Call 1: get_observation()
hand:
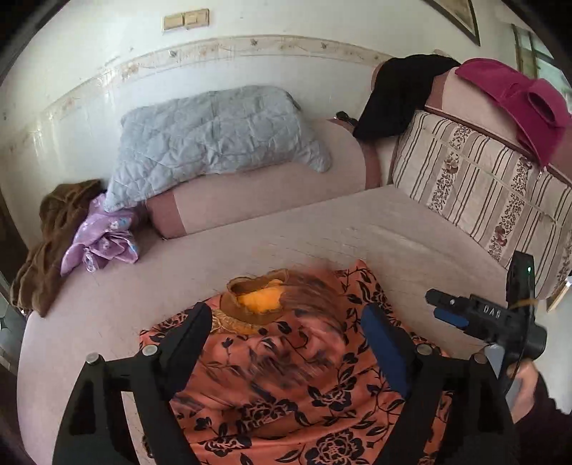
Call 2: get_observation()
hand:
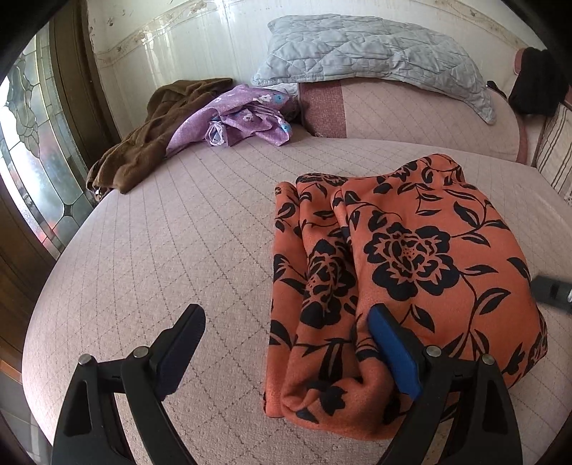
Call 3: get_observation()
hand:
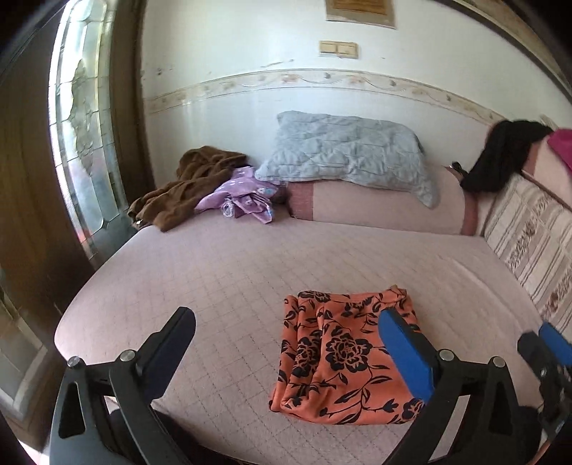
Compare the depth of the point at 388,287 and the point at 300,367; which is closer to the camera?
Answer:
The point at 300,367.
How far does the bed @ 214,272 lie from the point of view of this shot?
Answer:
52.5 cm.
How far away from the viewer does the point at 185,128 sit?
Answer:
99.6 cm.
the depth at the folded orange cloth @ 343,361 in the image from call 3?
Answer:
27.5 cm.
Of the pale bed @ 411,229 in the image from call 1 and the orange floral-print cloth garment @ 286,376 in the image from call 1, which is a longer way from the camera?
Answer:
The pale bed.
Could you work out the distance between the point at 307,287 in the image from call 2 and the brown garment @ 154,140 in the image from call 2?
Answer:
52.1 cm.
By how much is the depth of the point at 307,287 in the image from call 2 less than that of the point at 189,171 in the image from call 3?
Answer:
84.4 cm.
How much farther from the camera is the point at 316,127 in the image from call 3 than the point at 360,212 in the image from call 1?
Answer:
11.9 cm.
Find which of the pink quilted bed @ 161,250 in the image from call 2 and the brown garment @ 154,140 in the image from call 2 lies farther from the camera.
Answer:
The brown garment.
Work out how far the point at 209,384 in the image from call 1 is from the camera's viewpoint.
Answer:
25.3 cm.
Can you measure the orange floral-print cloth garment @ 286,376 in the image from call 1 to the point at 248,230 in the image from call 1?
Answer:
39.2 cm.
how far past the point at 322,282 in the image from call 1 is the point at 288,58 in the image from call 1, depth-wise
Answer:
22.7 cm.
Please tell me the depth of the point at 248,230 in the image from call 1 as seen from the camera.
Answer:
57.8 cm.
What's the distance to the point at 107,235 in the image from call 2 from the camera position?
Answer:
29.9 cm.
